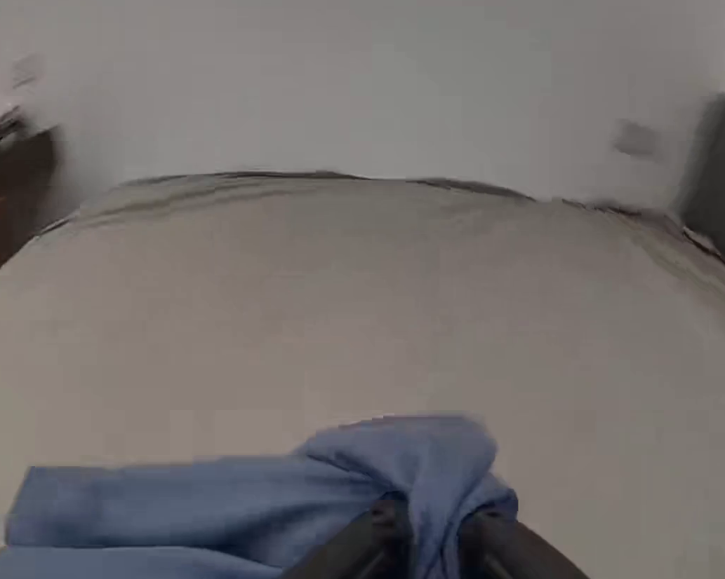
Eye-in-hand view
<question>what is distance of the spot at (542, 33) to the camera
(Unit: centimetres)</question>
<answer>96.2 centimetres</answer>
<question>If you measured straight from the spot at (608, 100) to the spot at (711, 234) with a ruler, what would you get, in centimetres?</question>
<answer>57.5 centimetres</answer>
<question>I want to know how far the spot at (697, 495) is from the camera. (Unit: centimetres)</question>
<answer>28.0 centimetres</answer>
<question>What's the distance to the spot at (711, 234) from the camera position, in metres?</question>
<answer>0.773 metres</answer>
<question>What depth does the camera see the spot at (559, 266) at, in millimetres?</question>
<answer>729 millimetres</answer>
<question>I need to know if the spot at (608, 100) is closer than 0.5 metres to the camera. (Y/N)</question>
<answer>N</answer>
